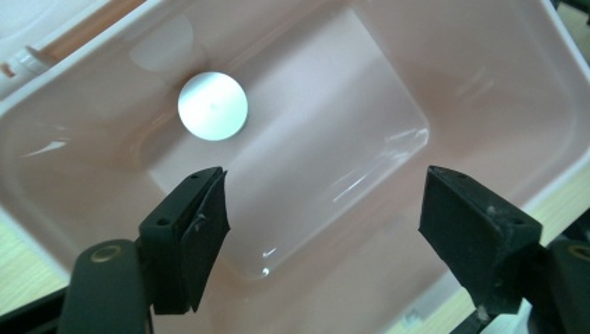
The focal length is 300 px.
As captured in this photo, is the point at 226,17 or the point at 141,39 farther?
the point at 226,17

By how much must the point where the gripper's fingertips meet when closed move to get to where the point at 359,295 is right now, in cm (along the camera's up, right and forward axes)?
(-6.2, 2.5, 5.0)

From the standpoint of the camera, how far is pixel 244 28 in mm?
217

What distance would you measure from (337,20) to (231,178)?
150 mm

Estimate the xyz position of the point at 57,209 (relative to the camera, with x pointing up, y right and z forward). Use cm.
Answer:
(-1.7, -9.7, 12.3)

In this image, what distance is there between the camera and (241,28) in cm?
21.5

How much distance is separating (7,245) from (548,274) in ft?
1.00

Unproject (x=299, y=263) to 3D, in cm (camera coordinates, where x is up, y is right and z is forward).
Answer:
(-7.9, 0.4, 24.7)

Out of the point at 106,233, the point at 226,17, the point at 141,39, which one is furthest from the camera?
the point at 226,17

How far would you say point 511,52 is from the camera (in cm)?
16.4

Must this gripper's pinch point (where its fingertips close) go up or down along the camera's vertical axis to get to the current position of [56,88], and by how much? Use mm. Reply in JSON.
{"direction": "up", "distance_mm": 36}

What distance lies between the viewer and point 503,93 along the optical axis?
18.3cm

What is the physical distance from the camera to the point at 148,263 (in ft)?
0.22

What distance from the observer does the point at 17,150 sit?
11.1 centimetres

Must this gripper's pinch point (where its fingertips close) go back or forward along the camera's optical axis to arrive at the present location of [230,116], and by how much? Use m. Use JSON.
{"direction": "forward", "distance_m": 0.064}

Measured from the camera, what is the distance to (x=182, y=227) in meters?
0.07

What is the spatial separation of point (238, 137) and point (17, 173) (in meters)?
0.14

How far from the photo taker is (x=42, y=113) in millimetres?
112

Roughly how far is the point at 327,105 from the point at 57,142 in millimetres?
175

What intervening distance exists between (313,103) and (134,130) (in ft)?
0.44

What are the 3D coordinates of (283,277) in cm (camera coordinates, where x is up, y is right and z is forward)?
(-9.0, -1.0, 24.5)

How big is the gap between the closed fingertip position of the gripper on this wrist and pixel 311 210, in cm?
13.8

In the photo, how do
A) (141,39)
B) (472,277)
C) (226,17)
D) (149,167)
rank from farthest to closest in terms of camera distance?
(149,167), (226,17), (141,39), (472,277)

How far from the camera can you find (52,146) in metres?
0.13

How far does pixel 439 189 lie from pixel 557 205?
0.947ft

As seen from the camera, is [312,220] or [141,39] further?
[312,220]

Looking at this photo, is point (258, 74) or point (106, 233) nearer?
point (106, 233)
